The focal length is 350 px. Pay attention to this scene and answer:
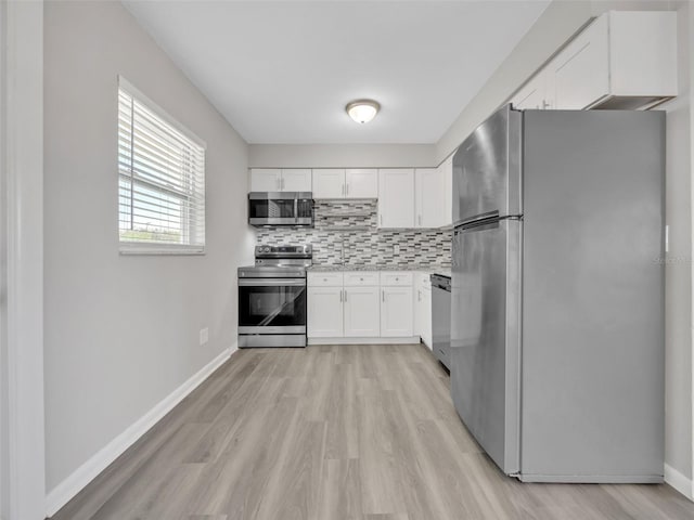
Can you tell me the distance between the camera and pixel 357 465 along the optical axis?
170cm

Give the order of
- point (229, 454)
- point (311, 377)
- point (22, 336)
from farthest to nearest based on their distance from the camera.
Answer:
point (311, 377)
point (229, 454)
point (22, 336)

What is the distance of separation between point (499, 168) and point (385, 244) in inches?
118

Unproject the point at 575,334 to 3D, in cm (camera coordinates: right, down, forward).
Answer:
(102, 33, 155)

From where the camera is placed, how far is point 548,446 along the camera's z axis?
5.08ft

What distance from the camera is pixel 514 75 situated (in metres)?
2.32

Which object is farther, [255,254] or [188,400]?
[255,254]

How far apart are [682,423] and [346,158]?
3664mm

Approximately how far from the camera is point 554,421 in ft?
5.07

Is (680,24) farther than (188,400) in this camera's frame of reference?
No

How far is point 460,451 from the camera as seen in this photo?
5.98 feet

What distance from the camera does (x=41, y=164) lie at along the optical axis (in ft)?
4.35

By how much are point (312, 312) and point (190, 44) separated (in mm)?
2740

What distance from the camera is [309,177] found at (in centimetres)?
424

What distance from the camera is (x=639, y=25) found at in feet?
5.09

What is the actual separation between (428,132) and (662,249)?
9.09ft

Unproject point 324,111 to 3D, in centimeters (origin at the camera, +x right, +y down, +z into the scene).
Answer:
(-21, -140, 327)

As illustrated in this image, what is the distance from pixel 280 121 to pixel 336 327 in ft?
7.58

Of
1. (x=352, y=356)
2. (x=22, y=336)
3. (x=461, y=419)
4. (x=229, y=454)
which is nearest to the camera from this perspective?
(x=22, y=336)

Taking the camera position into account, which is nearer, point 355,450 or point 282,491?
point 282,491

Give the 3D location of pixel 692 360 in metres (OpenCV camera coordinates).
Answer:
(1.44, 0.42, 1.45)

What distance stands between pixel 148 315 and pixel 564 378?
7.35ft

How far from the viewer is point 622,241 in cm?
155
